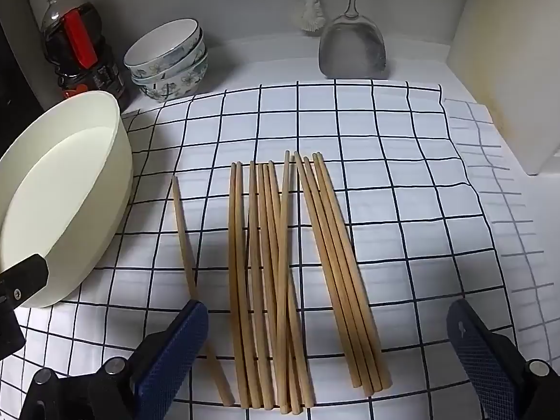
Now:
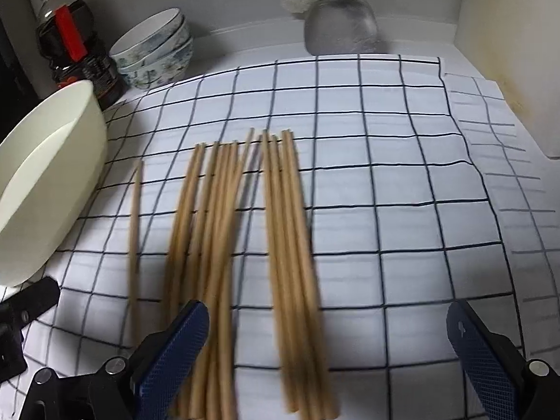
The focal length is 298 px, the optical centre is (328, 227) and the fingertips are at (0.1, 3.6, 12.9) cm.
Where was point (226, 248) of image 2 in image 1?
[285, 261]
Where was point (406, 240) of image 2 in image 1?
[425, 249]
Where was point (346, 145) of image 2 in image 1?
[369, 168]
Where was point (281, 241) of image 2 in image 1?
[331, 253]
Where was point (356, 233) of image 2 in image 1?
[387, 245]
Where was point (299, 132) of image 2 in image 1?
[327, 154]
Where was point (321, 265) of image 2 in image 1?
[364, 271]
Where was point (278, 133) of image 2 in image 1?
[309, 155]
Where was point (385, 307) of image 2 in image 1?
[415, 301]
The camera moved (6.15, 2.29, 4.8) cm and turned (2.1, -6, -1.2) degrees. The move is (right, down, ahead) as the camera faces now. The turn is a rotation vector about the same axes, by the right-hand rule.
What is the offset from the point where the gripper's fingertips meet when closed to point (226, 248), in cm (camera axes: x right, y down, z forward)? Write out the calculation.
Same point in image 1: (285, 261)
Lens distortion: small
Without the rotation = (285, 261) rotated by (-2.1, 6, 1.2) degrees = (316, 271)
Shift in x = 316 - 226 = 90 px
Pixels from centre = 316 - 328 = -12 px
Depth = (focal length · move right - pixels from centre · move ahead) / shift = (298 · 6.15 - (-12) · 4.8) / 90 = (1832.7 - (-57.6)) / 90 = 1890.3 / 90 = 21.0 cm
Right of the camera ≈ -7.5 cm
Down from the camera ≈ 1.5 cm
From the fingertips = (right, down, depth) - fingertips = (-7.5, 1.5, 21.0) - (0.1, 3.6, 12.9) = (-7.6, -2.1, 8.1) cm
Between the fingers? no
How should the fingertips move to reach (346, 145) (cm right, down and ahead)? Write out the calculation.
Same point in image 1: (369, 168)
Lens distortion: small
Without the rotation = (369, 168) rotated by (-2.1, 6, 1.2) degrees = (402, 179)
Shift in x = 402 - 346 = 56 px
Pixels from centre = 402 - 328 = 74 px
Depth = (focal length · move right - pixels from centre · move ahead) / shift = (298 · 6.15 - 74 · 4.8) / 56 = (1832.7 - 355.2) / 56 = 1477.5 / 56 = 26.4 cm
Right of the camera ≈ 1.6 cm
Down from the camera ≈ -7.5 cm
From the fingertips = (right, down, depth) - fingertips = (1.6, -7.5, 26.4) - (0.1, 3.6, 12.9) = (1.5, -11.1, 13.5) cm
Between the fingers? no
